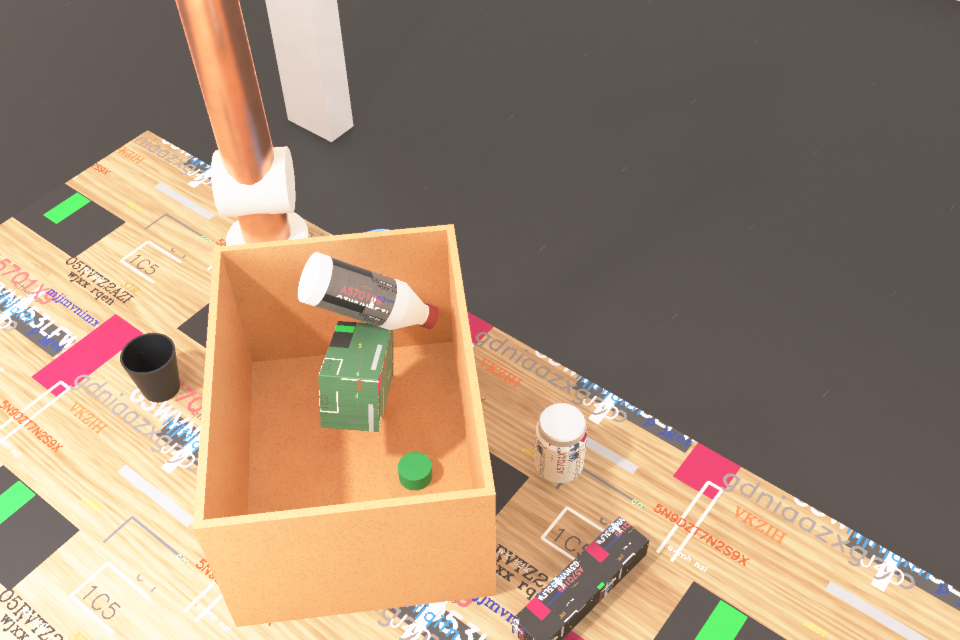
the jar at pixel (560, 443) distance from lens - 122cm
the spot at pixel (199, 329) camera distance - 147cm
depth of the spot at pixel (654, 0) - 342cm
the cylinder at pixel (415, 471) camera depth - 127cm
line length the bottle at pixel (362, 294) to the jar at pixel (560, 443) - 30cm
further back: the cup at pixel (149, 359) or the bottle at pixel (362, 294) - the cup
the spot at pixel (287, 436) range from camera - 134cm
